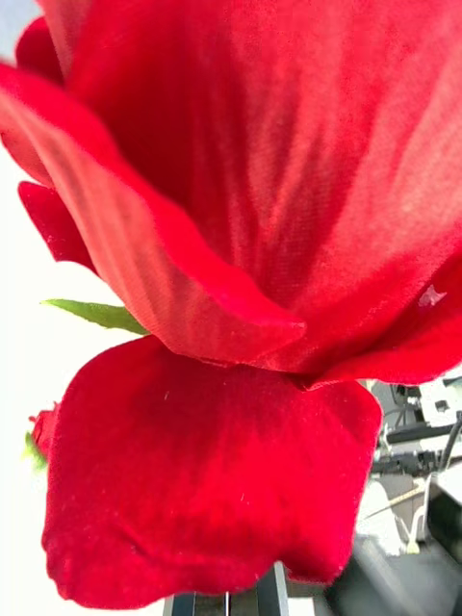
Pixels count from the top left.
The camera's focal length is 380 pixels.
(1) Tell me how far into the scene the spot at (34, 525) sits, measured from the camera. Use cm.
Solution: Along the camera's viewing axis, the spot at (34, 525) is 38.3 centimetres out.
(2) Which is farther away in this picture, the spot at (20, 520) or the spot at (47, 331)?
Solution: When the spot at (20, 520) and the spot at (47, 331) are compared by camera distance, the farther is the spot at (47, 331).
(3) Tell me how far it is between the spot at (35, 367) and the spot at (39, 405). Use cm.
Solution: The direct distance between the spot at (35, 367) and the spot at (39, 405) works out to 4.5 centimetres.
